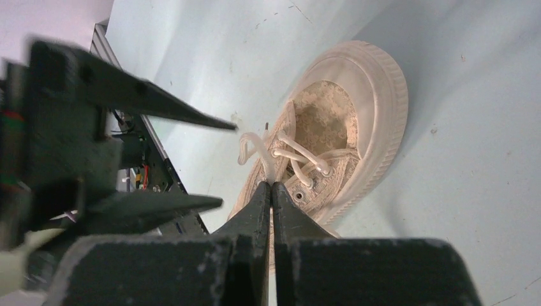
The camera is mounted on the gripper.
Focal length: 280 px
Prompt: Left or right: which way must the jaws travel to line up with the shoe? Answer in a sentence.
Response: The answer is right.

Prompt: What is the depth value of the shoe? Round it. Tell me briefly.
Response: 0.21m, roughly.

